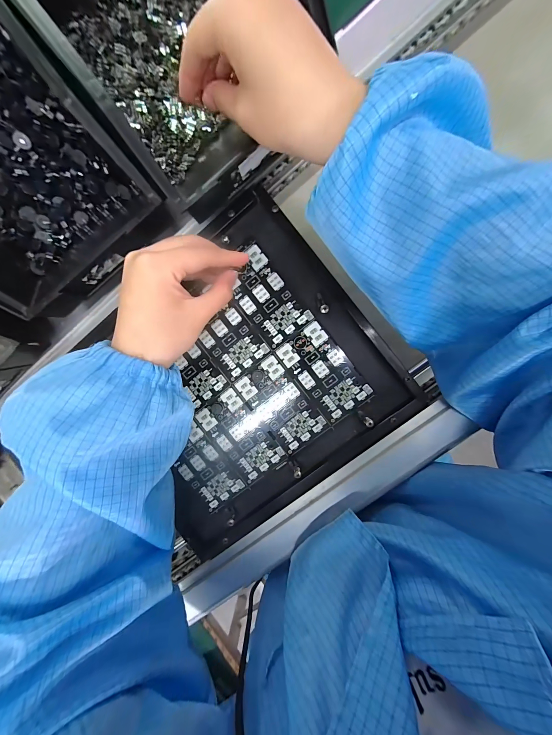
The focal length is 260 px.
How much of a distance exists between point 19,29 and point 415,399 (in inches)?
14.65

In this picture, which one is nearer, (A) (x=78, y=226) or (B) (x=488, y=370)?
(B) (x=488, y=370)

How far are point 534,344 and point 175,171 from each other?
310 mm

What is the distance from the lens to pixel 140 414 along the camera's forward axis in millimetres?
172

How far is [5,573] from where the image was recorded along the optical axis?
16.2cm

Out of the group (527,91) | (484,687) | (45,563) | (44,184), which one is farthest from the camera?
(527,91)

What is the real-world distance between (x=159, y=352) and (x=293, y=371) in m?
0.137

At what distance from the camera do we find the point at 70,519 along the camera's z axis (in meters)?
0.174

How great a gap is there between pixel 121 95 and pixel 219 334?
226 millimetres

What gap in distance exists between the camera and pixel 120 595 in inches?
7.71

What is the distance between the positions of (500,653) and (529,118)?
1.930 feet

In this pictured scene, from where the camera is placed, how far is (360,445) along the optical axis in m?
0.278

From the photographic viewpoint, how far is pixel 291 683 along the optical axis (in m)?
0.177

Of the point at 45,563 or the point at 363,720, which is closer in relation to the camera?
the point at 363,720

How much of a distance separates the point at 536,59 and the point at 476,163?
0.411m

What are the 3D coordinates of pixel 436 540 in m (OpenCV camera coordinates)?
(0.117, 0.126, 0.192)

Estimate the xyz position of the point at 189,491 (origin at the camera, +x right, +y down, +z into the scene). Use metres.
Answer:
(-0.098, 0.140, 0.299)

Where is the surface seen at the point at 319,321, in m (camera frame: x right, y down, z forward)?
(0.044, -0.047, 0.271)

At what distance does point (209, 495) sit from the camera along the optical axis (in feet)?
0.976

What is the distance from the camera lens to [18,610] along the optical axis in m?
0.167

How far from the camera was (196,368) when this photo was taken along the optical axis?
0.941 ft

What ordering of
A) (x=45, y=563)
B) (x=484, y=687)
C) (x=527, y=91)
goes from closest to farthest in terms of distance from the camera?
1. (x=484, y=687)
2. (x=45, y=563)
3. (x=527, y=91)

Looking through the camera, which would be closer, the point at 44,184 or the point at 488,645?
the point at 488,645
